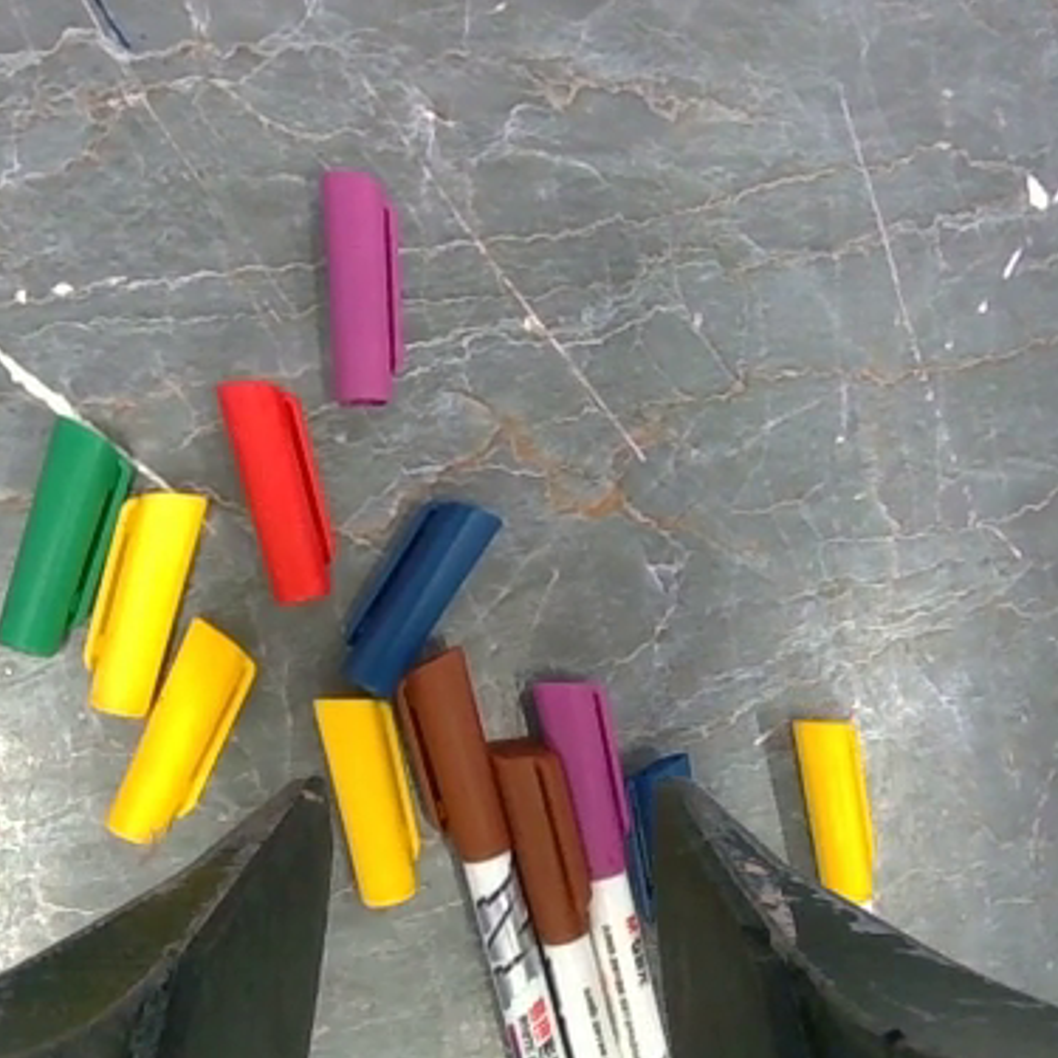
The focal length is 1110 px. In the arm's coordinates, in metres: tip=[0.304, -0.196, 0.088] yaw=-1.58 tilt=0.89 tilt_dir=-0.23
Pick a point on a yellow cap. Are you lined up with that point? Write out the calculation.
Yellow cap: pixel (359, 734)
Going straight down, the gripper lands at: (400, 756)
Error right in the image: about -0.008 m
Error up in the image: about 0.005 m
Image right, in the arm's axes = (cos(yaw), sin(yaw)) = (cos(-1.58), sin(-1.58)) = (-0.009, -1.000)
Image up, in the arm's axes = (-sin(yaw), cos(yaw)) = (1.000, -0.009)
Move = error right * image right + error up * image up = -0.008 * (-0.009, -1.000) + 0.005 * (1.000, -0.009) = (0.005, 0.008) m
Goal = tip + move = (0.304, -0.196) + (0.005, 0.008) = (0.309, -0.188) m
Length of the move = sqrt(0.005^2 + 0.008^2) = 0.009 m
Lined up (within 0.02 m)? 0.009 < 0.02, so yes
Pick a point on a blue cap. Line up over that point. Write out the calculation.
Blue cap: pixel (441, 543)
Going straight down, the gripper lands at: (400, 756)
Error right in the image: about 0.007 m
Error up in the image: about 0.040 m
Image right, in the arm's axes = (cos(yaw), sin(yaw)) = (cos(-1.58), sin(-1.58)) = (-0.009, -1.000)
Image up, in the arm's axes = (-sin(yaw), cos(yaw)) = (1.000, -0.009)
Move = error right * image right + error up * image up = 0.007 * (-0.009, -1.000) + 0.040 * (1.000, -0.009) = (0.040, -0.007) m
Goal = tip + move = (0.304, -0.196) + (0.040, -0.007) = (0.344, -0.203) m
Length of the move = sqrt(0.040^2 + (-0.007)^2) = 0.041 m
Lined up before the move (within 0.02 m)? 0.041 >= 0.02, so no
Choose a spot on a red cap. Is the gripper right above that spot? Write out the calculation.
Red cap: pixel (266, 421)
Going straight down, the gripper lands at: (400, 756)
Error right in the image: about -0.026 m
Error up in the image: about 0.062 m
Image right, in the arm's axes = (cos(yaw), sin(yaw)) = (cos(-1.58), sin(-1.58)) = (-0.009, -1.000)
Image up, in the arm's axes = (-sin(yaw), cos(yaw)) = (1.000, -0.009)
Move = error right * image right + error up * image up = -0.026 * (-0.009, -1.000) + 0.062 * (1.000, -0.009) = (0.062, 0.025) m
Goal = tip + move = (0.304, -0.196) + (0.062, 0.025) = (0.366, -0.171) m
Length of the move = sqrt(0.062^2 + 0.025^2) = 0.067 m
Lined up (within 0.02 m)? 0.067 >= 0.02, so no
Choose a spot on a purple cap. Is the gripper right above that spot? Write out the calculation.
Purple cap: pixel (574, 706)
Going straight down, the gripper lands at: (400, 756)
Error right in the image: about 0.034 m
Error up in the image: about 0.009 m
Image right, in the arm's axes = (cos(yaw), sin(yaw)) = (cos(-1.58), sin(-1.58)) = (-0.009, -1.000)
Image up, in the arm's axes = (-sin(yaw), cos(yaw)) = (1.000, -0.009)
Move = error right * image right + error up * image up = 0.034 * (-0.009, -1.000) + 0.009 * (1.000, -0.009) = (0.009, -0.034) m
Goal = tip + move = (0.304, -0.196) + (0.009, -0.034) = (0.313, -0.230) m
Length of the move = sqrt(0.009^2 + (-0.034)^2) = 0.035 m
Lined up (within 0.02 m)? 0.035 >= 0.02, so no
